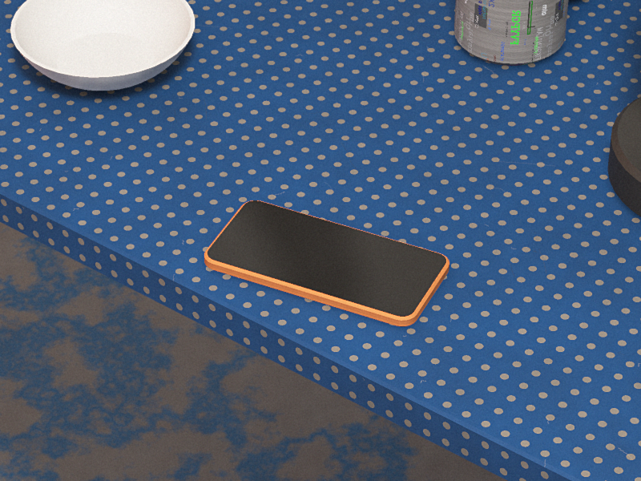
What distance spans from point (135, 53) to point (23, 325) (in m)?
0.96

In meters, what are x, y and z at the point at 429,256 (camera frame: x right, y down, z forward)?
(0.071, 0.011, 1.464)

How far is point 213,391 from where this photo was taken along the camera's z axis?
247.3 centimetres

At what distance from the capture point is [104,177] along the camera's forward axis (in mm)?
1543

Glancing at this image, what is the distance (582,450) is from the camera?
133.6 centimetres

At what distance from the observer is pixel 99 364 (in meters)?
2.51

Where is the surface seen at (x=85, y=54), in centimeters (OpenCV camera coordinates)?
(-17.4, -13.7, 165.2)

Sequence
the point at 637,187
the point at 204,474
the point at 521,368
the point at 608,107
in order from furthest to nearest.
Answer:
the point at 204,474
the point at 608,107
the point at 637,187
the point at 521,368

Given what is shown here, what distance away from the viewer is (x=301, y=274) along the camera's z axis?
1449mm

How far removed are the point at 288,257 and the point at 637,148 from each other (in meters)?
0.25

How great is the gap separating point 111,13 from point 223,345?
0.90m

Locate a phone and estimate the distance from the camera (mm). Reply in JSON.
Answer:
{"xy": [328, 262], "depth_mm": 1459}

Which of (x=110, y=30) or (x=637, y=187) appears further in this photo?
(x=110, y=30)

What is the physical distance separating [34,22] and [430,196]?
33.8 cm

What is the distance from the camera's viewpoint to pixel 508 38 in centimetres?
162.6

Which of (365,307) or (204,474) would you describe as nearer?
(365,307)

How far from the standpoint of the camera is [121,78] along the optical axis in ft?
5.19

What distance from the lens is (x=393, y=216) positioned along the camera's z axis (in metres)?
1.51
